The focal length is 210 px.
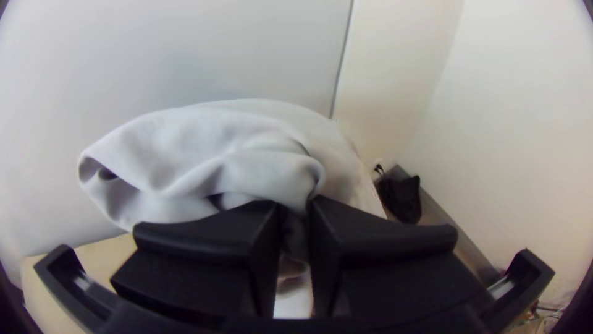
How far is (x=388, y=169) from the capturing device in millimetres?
1568

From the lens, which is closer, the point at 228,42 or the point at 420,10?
the point at 228,42

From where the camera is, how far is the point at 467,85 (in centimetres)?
95.1

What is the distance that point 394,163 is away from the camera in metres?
1.583

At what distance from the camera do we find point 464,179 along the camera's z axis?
44.97 inches

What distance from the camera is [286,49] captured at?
443 mm

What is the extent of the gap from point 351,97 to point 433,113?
94.0cm

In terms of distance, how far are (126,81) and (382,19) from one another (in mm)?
666

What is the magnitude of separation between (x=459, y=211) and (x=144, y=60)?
194.0cm

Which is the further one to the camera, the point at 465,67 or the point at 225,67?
the point at 465,67

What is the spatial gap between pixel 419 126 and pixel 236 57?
4.628 feet

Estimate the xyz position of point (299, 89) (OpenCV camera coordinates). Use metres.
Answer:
(0.006, -0.137, 0.542)

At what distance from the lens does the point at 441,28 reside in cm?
74.2

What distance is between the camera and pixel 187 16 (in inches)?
11.01

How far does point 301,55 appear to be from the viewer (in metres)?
0.474

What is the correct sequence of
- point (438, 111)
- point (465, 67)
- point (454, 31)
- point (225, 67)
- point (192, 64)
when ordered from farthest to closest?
point (438, 111)
point (465, 67)
point (454, 31)
point (225, 67)
point (192, 64)

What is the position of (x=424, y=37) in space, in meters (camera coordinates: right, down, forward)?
(0.545, -0.446, 0.706)

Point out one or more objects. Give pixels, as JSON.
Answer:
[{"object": "bunched pale-grey fabric t-shirt", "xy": [235, 154]}]
